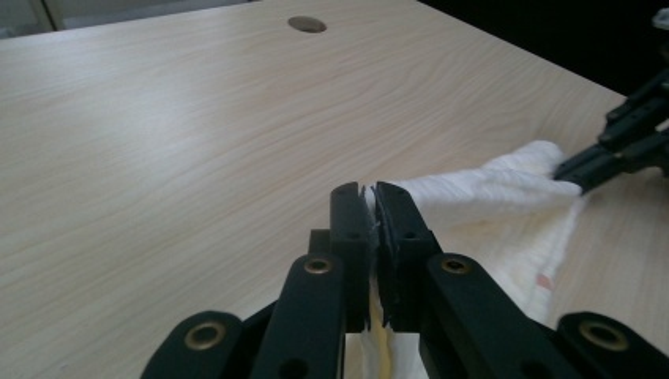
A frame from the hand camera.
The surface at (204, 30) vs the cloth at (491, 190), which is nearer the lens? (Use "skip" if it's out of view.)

cloth at (491, 190)

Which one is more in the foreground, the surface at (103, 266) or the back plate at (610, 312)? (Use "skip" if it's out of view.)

skip

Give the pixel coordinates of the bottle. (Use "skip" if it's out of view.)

skip

